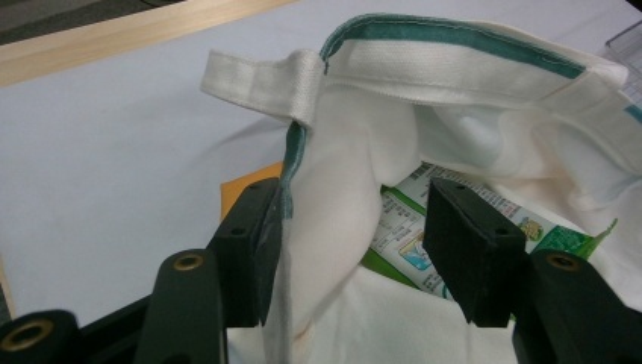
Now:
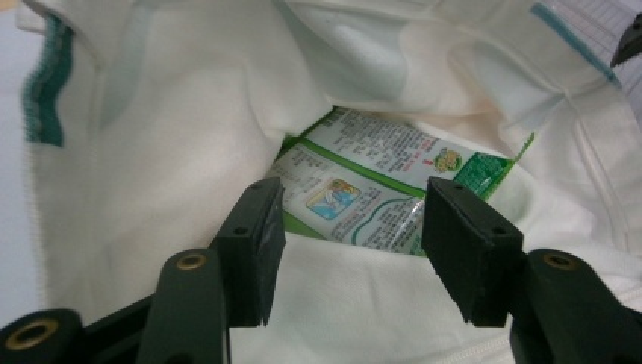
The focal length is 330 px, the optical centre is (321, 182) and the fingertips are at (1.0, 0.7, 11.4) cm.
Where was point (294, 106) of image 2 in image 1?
[398, 164]
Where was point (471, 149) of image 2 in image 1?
[552, 222]
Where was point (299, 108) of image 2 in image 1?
[402, 166]
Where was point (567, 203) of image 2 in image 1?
[637, 281]
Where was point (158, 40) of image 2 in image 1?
[318, 117]
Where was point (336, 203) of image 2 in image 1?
[427, 255]
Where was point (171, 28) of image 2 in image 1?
[328, 107]
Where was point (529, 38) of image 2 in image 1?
[617, 129]
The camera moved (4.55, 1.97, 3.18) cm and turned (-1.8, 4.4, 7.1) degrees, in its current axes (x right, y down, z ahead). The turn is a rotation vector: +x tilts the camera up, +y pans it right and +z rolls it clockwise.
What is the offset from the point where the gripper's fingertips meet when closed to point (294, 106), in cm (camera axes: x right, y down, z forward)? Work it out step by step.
Match in image 1: (398, 164)
Lens distortion: small
With the camera's turn undone = (398, 164) rotated by (1.8, -4.4, -7.1) degrees = (369, 146)
Shift in x = 369 − 294 = 75 px
Pixels from centre = 369 − 321 = 48 px
Depth = (focal length × move right − pixels from centre × move ahead) ÷ shift = (330 × 4.55 − 48 × 3.18) ÷ 75 = (1501.5 − 152.64) ÷ 75 = 1348.86 ÷ 75 = 18.0 cm
Right of the camera = (x − centre x) × depth ÷ focal length = (294 − 321) × 18.0 ÷ 330 = -1.5 cm
Down from the camera = (y − centre y) × depth ÷ focal length = (106 − 182) × 18.0 ÷ 330 = -4.1 cm
Offset = (right, down, depth) − fingertips = (-1.5, -4.1, 18.0) − (1.0, 0.7, 11.4) = (-2.5, -4.8, 6.6) cm
Between the fingers? no
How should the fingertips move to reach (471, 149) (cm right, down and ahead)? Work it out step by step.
Match in image 1: (552, 222)
Lens distortion: small
With the camera's turn undone = (552, 222) rotated by (1.8, -4.4, -7.1) degrees = (518, 184)
Shift in x = 518 − 471 = 47 px
Pixels from centre = 518 − 321 = 197 px
Depth = (focal length × move right − pixels from centre × move ahead) ÷ shift = (330 × 4.55 − 197 × 3.18) ÷ 47 = (1501.5 − 626.46) ÷ 47 = 875.04 ÷ 47 = 18.6 cm
Right of the camera = (x − centre x) × depth ÷ focal length = (471 − 321) × 18.6 ÷ 330 = 8.5 cm
Down from the camera = (y − centre y) × depth ÷ focal length = (149 − 182) × 18.6 ÷ 330 = -1.9 cm
Offset = (right, down, depth) − fingertips = (8.5, -1.9, 18.6) − (1.0, 0.7, 11.4) = (7.5, -2.6, 7.2) cm
Between the fingers? no
